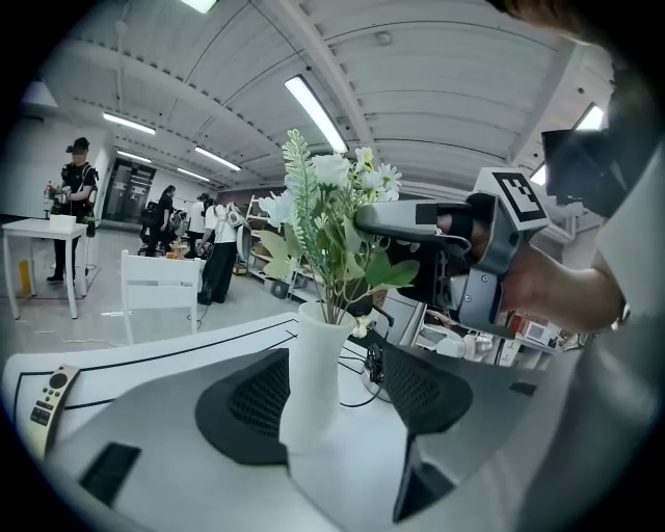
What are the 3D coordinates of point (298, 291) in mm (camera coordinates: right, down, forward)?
(-693, 433, 2887)

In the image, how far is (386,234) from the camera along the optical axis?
0.459ft

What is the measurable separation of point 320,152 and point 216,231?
7.588ft

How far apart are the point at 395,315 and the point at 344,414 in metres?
2.04

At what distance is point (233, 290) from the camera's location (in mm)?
2403

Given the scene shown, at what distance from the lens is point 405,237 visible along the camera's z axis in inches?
5.16

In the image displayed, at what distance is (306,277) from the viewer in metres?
3.35

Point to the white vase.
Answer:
[310,379]

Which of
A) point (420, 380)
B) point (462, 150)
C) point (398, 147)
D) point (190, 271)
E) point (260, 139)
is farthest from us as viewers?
point (260, 139)

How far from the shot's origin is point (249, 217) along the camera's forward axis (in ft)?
11.81

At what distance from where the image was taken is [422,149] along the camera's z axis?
5.807 feet

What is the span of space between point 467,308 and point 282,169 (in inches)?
183.06

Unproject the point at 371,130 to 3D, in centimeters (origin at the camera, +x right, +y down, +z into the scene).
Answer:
(50.3, -194.9, 176.2)

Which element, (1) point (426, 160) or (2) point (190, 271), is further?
(1) point (426, 160)

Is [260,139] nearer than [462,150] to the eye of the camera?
No

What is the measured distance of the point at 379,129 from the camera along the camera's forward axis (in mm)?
1692

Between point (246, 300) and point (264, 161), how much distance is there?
3405mm

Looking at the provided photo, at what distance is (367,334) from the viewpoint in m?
1.37
